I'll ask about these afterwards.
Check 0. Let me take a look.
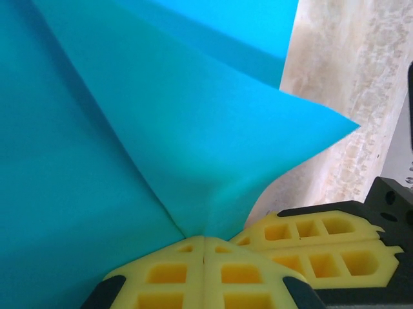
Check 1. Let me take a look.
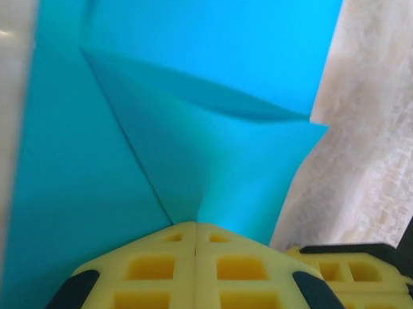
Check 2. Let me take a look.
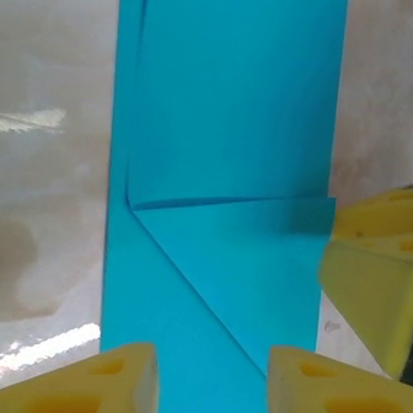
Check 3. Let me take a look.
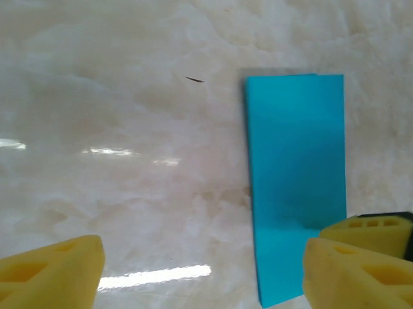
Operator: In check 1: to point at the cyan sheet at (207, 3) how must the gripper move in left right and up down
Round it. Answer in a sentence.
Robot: Aiming the tool tip at the cyan sheet at (207, 3) without moving forward requires 0.00 m right and 0.07 m up.
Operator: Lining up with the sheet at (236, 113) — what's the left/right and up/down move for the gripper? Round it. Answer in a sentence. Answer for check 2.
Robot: In its own frame, the gripper should go toward the sheet at (236, 113) by 0.01 m right and 0.03 m up.
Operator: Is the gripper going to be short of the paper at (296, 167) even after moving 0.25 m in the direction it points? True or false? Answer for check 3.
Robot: false
